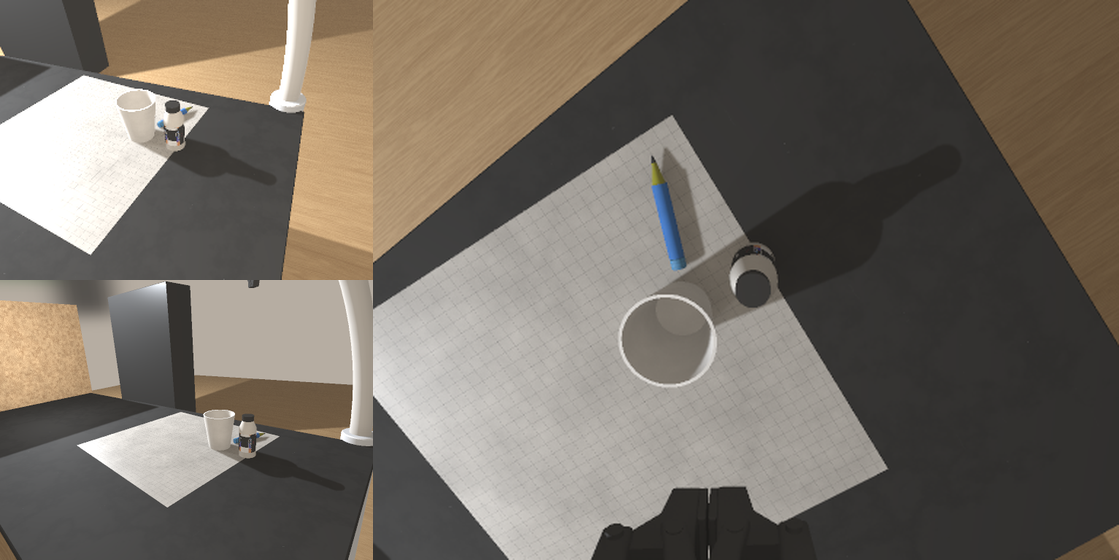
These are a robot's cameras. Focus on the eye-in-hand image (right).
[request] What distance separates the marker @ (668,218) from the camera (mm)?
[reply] 524 millimeters
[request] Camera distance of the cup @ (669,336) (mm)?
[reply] 557 millimeters
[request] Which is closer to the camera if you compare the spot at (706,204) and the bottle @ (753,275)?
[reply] the bottle @ (753,275)
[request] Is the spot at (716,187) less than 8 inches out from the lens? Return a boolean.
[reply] false
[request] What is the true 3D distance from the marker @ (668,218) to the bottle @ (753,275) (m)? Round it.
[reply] 0.13 meters
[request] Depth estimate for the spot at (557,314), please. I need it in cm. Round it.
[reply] 57 centimeters
